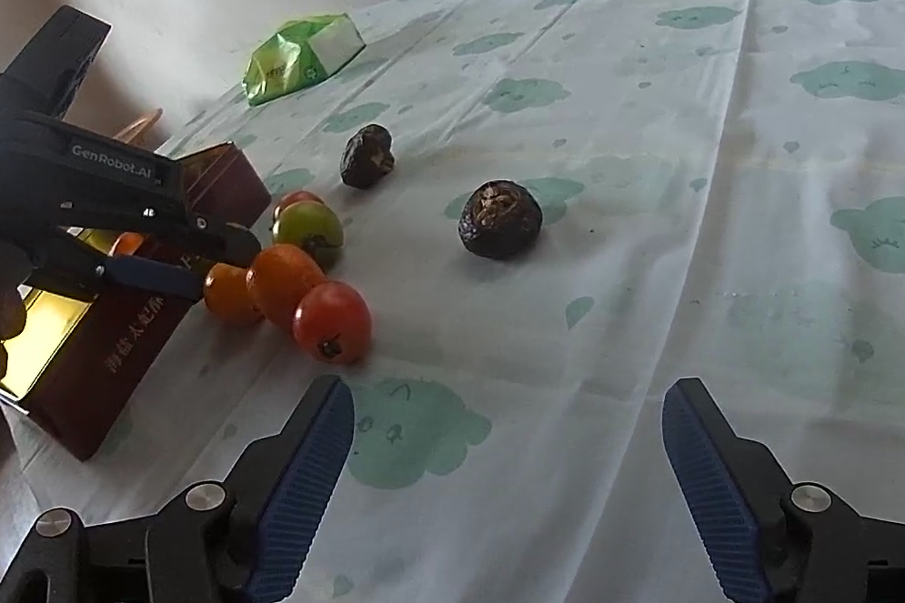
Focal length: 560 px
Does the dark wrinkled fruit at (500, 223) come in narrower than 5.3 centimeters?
Yes.

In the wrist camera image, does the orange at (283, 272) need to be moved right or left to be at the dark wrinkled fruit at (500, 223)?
right

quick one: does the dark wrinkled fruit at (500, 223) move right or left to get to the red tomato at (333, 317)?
left

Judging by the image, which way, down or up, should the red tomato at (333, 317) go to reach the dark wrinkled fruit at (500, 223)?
up

